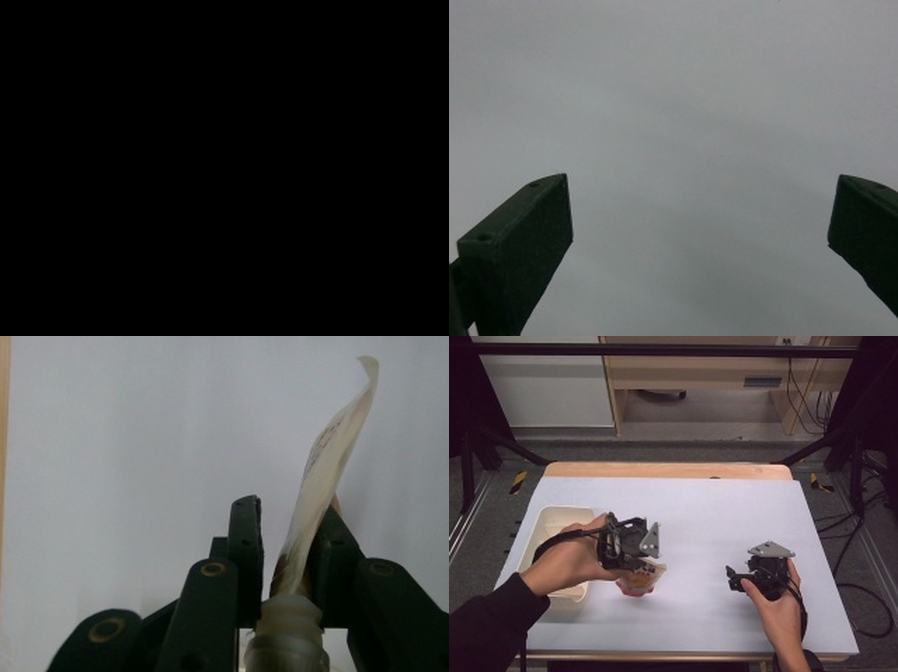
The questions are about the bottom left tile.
Q: How far apart are the flat pouch at (332, 455) and point (353, 369) in real space, point to point? Use a full sentence.
A: Measured in 3D, the distance from the flat pouch at (332, 455) to point (353, 369) is 18.6 centimetres.
Q: Is the flat pouch at (332, 455) at a shallower depth than point (178, 549)? Write 1 for yes and 0 for no.
A: 1
Q: Which one is more in the foreground, point (150, 638) or point (353, 369)? Use a full sentence.
A: From the camera's viewpoint, the closer of point (150, 638) and point (353, 369) is point (150, 638).
Q: Please tell me whether point (431, 438) or point (109, 563) is farther from the camera. Use a full sentence.
A: Of point (431, 438) and point (109, 563), the one with the larger depth is point (109, 563).
Q: what depth is point (246, 539) at
Use a full sentence.
A: The picture puts point (246, 539) at a depth of 8.6 centimetres.
Q: How far away does point (66, 389) sit from the point where this was shot? Use a full sentence.
A: In this image, the depth of point (66, 389) is roughly 34.6 centimetres.
Q: In the actual world, point (178, 549) is how far from point (109, 563)? Use a full sentence.
A: From point (178, 549) to point (109, 563) it is 8.4 centimetres.
